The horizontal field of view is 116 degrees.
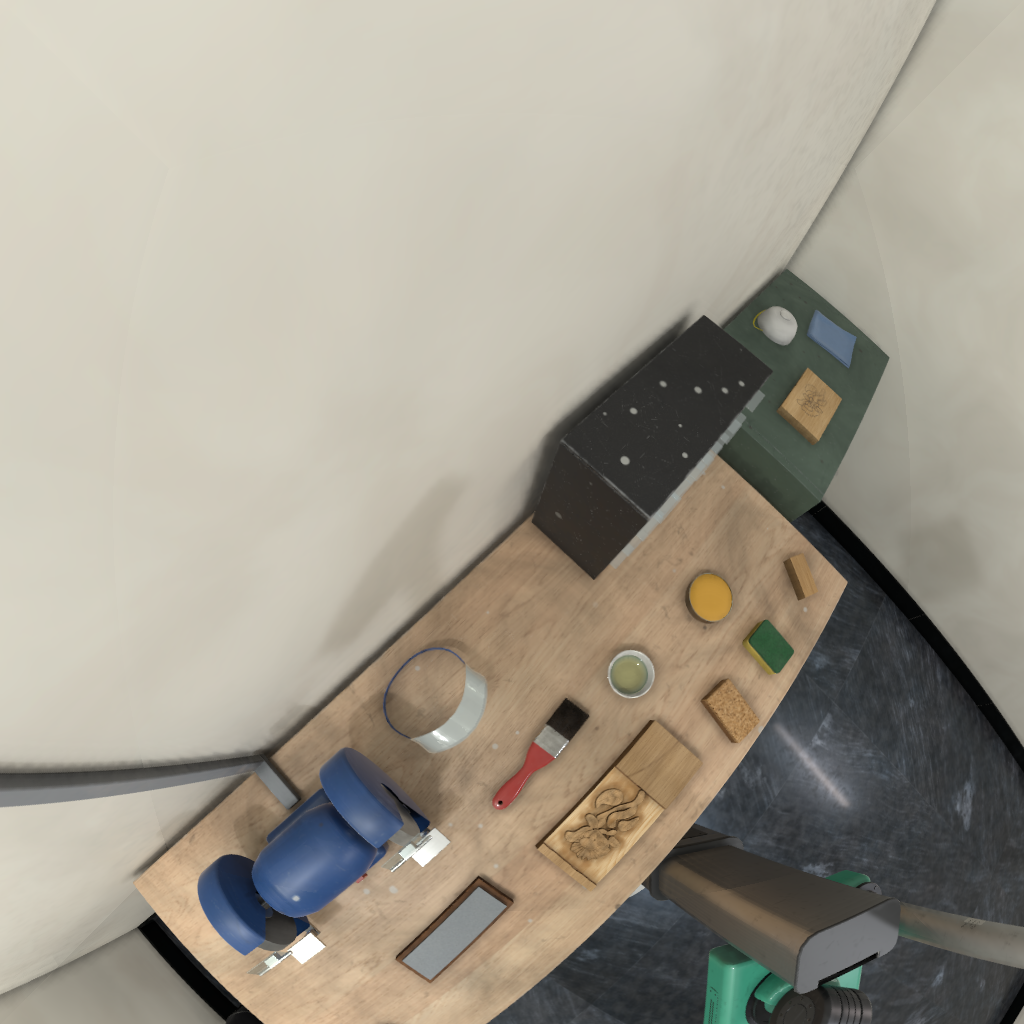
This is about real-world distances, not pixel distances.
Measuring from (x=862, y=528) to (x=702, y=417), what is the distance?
1.715 meters

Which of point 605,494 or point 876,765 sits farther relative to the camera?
point 876,765

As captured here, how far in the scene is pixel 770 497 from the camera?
3.738 feet

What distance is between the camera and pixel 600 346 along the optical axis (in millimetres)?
595

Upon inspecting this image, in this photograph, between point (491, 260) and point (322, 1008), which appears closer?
point (491, 260)

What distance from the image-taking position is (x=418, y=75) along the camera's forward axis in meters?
0.153

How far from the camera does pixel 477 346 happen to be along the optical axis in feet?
1.224

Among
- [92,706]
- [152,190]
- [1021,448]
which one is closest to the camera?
[152,190]

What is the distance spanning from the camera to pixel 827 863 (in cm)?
144.4

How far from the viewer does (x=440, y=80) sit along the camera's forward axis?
162 mm

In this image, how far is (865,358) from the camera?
4.094 feet

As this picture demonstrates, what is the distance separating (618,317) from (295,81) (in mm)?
496

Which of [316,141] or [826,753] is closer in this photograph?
[316,141]

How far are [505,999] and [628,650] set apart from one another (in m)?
0.690

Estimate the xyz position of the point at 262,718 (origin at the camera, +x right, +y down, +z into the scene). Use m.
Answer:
(-0.343, 0.284, 0.601)

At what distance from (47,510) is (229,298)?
125 mm

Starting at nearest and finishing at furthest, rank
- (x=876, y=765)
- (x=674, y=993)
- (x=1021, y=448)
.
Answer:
1. (x=1021, y=448)
2. (x=674, y=993)
3. (x=876, y=765)

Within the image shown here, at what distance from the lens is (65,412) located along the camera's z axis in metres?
0.141

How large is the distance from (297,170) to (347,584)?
1.406 ft

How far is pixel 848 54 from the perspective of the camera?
0.411 meters

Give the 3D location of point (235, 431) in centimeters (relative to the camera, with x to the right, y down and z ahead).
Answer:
(-14.4, -4.2, 23.6)

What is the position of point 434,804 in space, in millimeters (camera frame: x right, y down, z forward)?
(-128, 482, 736)

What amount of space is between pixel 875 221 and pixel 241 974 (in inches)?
93.15
